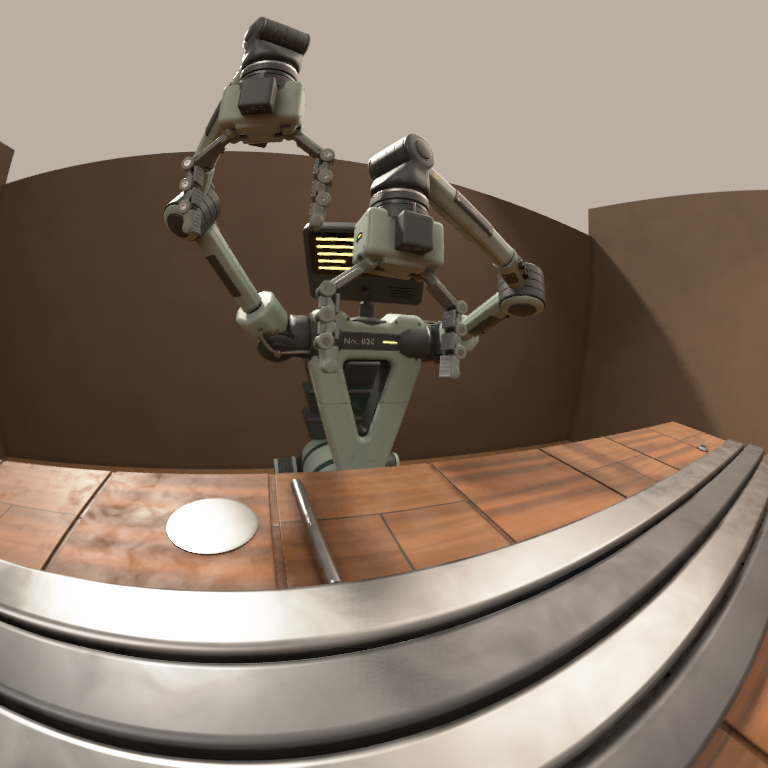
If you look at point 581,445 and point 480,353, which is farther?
point 480,353

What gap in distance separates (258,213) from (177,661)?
80.90 inches

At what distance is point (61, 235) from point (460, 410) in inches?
120.39

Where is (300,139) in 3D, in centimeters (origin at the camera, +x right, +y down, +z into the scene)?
(-8.1, -23.8, 26.2)

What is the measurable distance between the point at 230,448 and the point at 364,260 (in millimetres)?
1974

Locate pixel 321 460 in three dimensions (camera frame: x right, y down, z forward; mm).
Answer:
(-186, 228, 976)

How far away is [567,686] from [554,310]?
2901 mm

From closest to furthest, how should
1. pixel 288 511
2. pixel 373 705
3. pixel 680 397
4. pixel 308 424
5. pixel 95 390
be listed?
pixel 373 705, pixel 288 511, pixel 308 424, pixel 95 390, pixel 680 397

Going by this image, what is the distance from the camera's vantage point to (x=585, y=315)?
8.877 feet

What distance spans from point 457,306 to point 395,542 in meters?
0.249

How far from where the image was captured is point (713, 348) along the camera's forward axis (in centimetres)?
155.8

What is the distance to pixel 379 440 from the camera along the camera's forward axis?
847 millimetres

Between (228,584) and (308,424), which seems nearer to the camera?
(228,584)

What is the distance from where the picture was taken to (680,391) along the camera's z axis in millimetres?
1841

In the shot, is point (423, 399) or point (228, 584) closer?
point (228, 584)

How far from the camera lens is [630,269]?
87.25 inches

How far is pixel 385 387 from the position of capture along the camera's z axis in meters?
0.834

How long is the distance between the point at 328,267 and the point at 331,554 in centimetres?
58.4

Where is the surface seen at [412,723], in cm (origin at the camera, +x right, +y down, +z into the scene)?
(1.4, 16.4, 10.3)

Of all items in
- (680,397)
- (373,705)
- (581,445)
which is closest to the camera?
(373,705)

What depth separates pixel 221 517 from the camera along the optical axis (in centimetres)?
30.6

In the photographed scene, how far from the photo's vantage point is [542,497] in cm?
40.1

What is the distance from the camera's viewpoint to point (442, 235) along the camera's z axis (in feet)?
1.041
